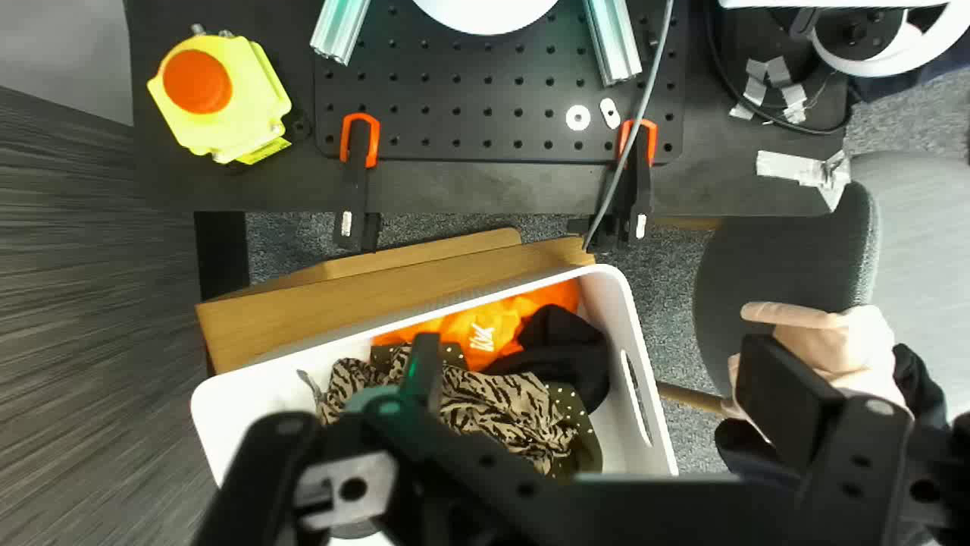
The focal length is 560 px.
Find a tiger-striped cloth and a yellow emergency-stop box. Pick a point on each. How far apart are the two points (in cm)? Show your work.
Tiger-striped cloth: at (492, 399), depth ≈ 54.9 cm
Yellow emergency-stop box: at (245, 114), depth ≈ 40.8 cm
Offset across the image ≈ 30.1 cm
Depth offset = 54.9 - 40.8 = 14.1 cm
Distance = √(offset across the image² + depth offset²) = √(30.1² + 14.1²) = 33.2 cm
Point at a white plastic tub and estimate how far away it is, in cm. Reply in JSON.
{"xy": [621, 448], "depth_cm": 64.0}
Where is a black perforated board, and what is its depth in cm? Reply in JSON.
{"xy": [471, 99], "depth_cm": 46.2}
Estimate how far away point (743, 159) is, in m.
0.487
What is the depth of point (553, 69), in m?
0.463
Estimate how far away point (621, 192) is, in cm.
47.4
